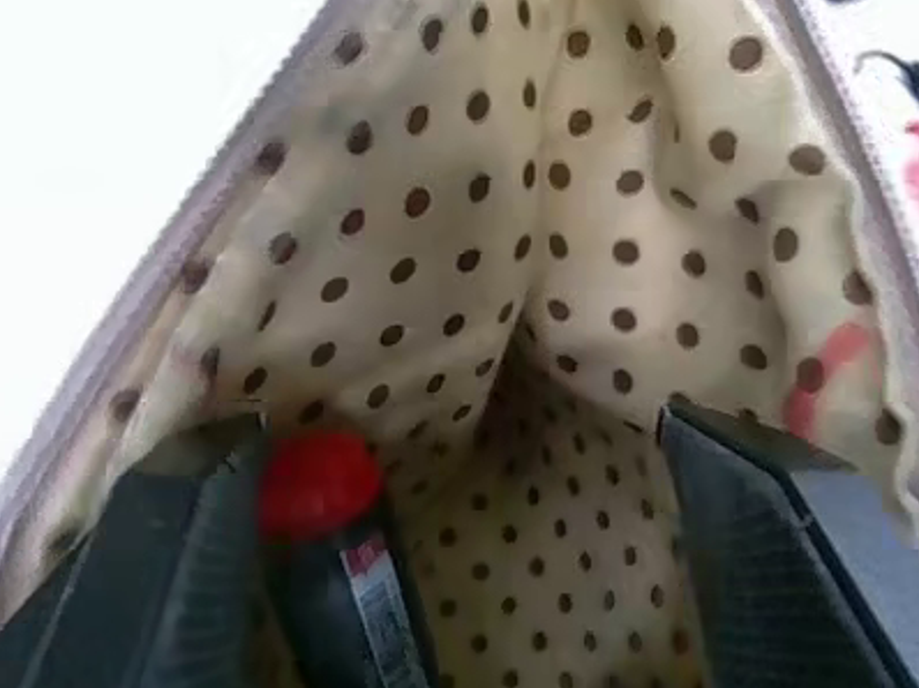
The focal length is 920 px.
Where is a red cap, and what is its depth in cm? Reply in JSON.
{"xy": [324, 479], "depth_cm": 11.7}
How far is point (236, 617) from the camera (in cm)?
8.6
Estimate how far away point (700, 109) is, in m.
0.10
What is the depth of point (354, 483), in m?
0.12
